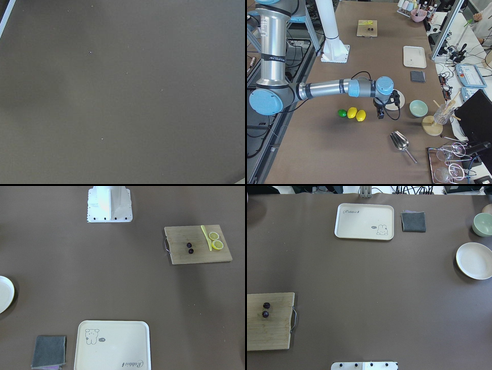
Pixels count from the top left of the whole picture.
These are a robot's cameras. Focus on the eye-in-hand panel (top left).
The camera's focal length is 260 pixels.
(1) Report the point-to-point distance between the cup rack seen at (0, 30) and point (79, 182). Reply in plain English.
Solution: In the real scene, the cup rack seen at (0, 30) and point (79, 182) are separated by 10.2in, point to point.
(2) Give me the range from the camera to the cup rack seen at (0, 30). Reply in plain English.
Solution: The depth of the cup rack seen at (0, 30) is 16.0in.
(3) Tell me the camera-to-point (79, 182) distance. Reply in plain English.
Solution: The distance between the lens and point (79, 182) is 15.1in.
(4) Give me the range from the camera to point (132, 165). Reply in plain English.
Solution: From the viewpoint of this photo, point (132, 165) is 15.3in away.
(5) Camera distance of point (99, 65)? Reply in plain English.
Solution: Point (99, 65) appears at a camera distance of 16.1in.
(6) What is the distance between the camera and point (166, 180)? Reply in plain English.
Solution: The range from the camera to point (166, 180) is 15.3in.
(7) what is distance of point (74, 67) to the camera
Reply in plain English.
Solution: The distance between the lens and point (74, 67) is 16.0in.
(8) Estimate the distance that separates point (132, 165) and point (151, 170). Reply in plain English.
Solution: The actual distance between point (132, 165) and point (151, 170) is close to 1.1in.
